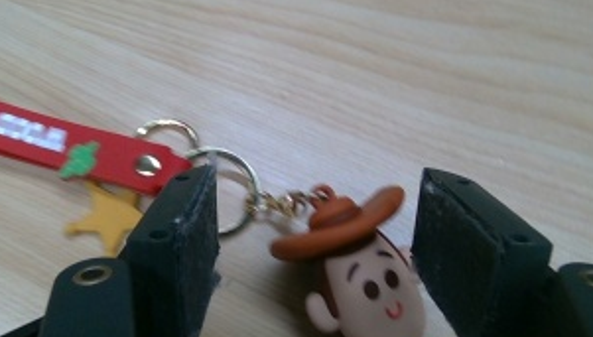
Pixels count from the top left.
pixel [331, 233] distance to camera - 9.6 cm
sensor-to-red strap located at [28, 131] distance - 14.4 cm
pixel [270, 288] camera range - 13.2 cm
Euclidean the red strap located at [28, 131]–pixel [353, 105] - 11.7 cm
